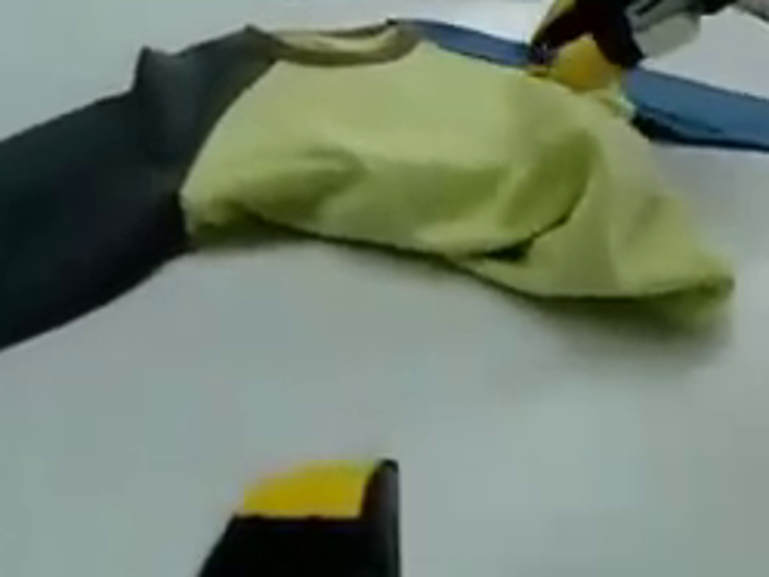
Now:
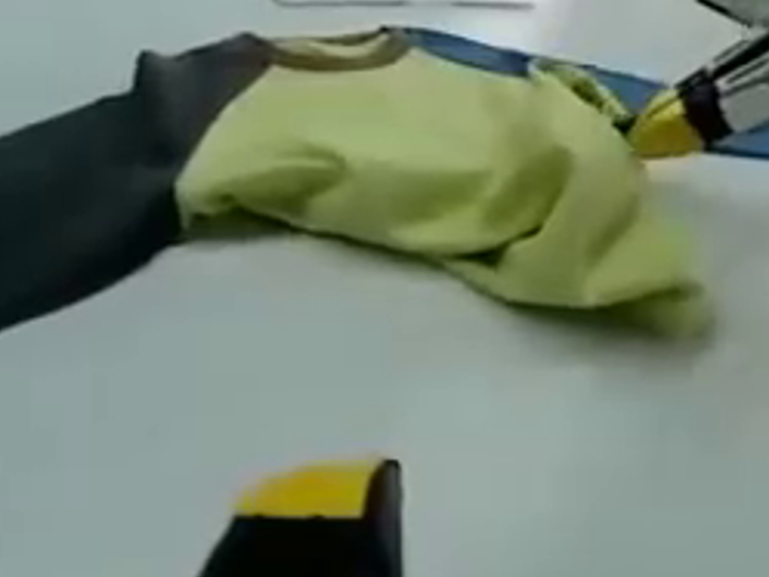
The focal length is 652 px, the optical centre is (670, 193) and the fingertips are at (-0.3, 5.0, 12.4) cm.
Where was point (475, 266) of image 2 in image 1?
[498, 263]
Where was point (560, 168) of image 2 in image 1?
[584, 157]
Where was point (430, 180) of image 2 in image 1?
[446, 177]
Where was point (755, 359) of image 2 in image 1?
out of view
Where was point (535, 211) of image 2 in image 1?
[560, 203]
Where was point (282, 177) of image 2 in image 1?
[292, 180]
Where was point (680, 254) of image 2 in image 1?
[706, 246]
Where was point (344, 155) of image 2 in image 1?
[356, 154]
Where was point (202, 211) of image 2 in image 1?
[209, 218]
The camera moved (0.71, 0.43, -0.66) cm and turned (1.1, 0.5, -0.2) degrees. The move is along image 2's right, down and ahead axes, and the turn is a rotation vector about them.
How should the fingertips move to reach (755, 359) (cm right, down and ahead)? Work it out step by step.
Same point in image 1: out of view, so can't triangulate
Depth ≈ 28.8 cm
Right of the camera ≈ 3.8 cm
Down from the camera ≈ 7.5 cm
Offset = (right, down, depth) - fingertips = (3.8, 7.5, 28.8) - (-0.3, 5.0, 12.4) = (4.1, 2.5, 16.4) cm
Between the fingers? no
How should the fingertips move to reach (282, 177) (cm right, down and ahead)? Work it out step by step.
Same point in image 1: (292, 180)
Lens distortion: too large to triangulate
Depth ≈ 23.3 cm
Right of the camera ≈ -15.9 cm
Down from the camera ≈ -0.7 cm
Offset = (right, down, depth) - fingertips = (-15.9, -0.7, 23.3) - (-0.3, 5.0, 12.4) = (-15.6, -5.7, 10.9) cm
Between the fingers? no
